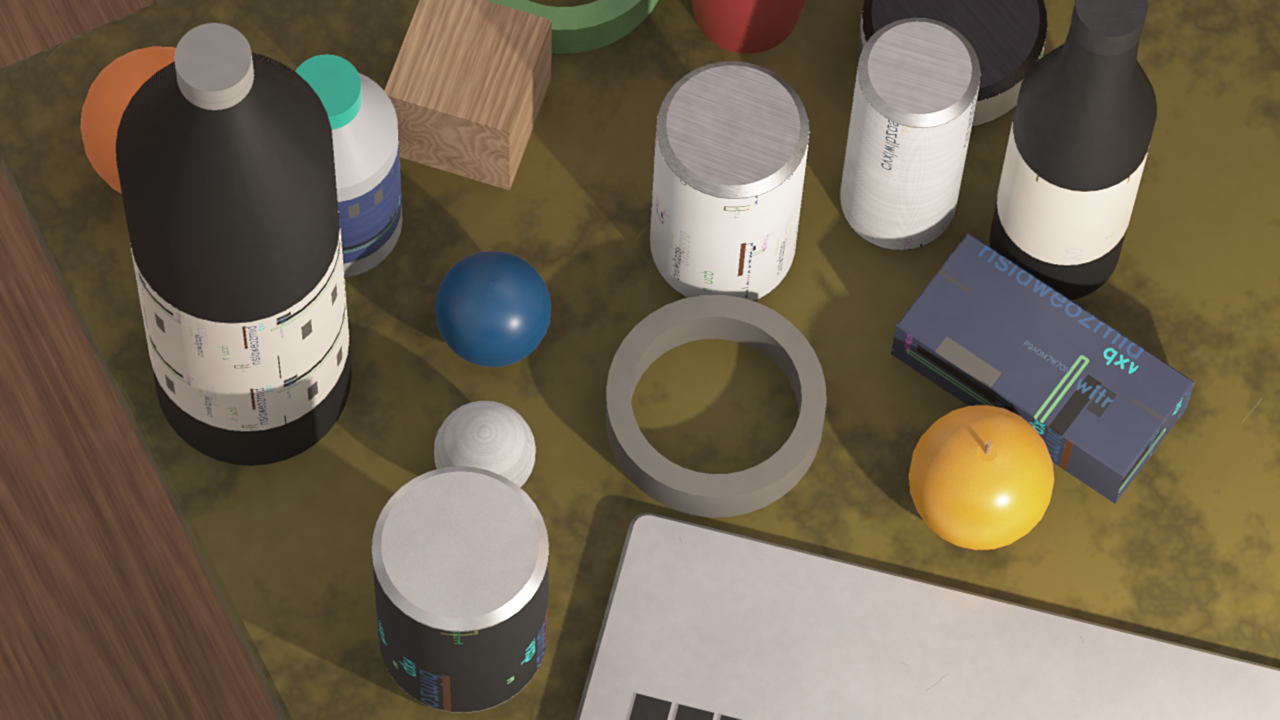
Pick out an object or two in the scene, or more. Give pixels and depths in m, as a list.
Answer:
- block (470, 87): 2.171 m
- bottle (237, 249): 1.952 m

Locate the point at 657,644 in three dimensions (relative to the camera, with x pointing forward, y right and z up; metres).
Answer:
(2.117, 0.008, -0.124)

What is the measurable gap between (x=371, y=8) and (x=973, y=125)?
284 millimetres

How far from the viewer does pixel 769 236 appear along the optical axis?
2.135 meters

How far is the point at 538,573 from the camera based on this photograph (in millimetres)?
2026

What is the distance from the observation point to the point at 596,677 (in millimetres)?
2110

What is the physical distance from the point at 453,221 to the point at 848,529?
23.2cm

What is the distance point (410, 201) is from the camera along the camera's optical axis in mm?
2213

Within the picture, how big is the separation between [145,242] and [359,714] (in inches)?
10.06

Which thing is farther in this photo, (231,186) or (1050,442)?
(1050,442)

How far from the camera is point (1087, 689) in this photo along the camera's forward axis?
2.113m

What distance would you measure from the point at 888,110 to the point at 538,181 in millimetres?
202

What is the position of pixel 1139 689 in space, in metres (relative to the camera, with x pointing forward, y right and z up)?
(2.114, 0.217, -0.143)

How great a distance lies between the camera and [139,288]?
205.3 cm

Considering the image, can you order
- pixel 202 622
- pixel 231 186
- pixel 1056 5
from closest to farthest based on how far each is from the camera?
pixel 231 186 < pixel 1056 5 < pixel 202 622

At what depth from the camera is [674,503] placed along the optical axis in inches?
84.59

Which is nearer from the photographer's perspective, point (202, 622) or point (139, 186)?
point (139, 186)

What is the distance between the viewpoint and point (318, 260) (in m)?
2.007
